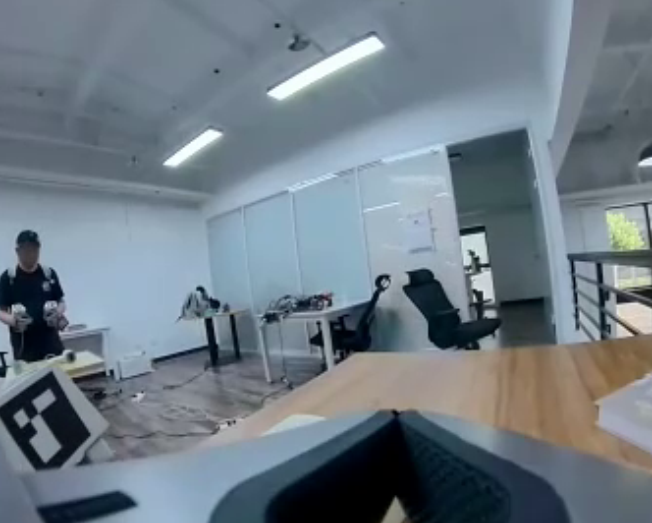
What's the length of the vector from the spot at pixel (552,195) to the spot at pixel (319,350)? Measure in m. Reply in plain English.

A straight line from the spot at pixel (552,195) to the spot at pixel (319,350) would be 3.38 m long.

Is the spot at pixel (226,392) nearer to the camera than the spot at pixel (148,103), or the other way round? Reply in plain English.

In the comparison between the spot at pixel (148,103) and the spot at pixel (226,392), the closer to the camera is the spot at pixel (226,392).

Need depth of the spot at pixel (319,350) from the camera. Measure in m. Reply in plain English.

The camera depth at the spot at pixel (319,350) is 3.98 m.

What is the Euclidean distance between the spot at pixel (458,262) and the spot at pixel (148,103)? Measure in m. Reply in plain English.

The spot at pixel (458,262) and the spot at pixel (148,103) sit about 4.54 m from each other.

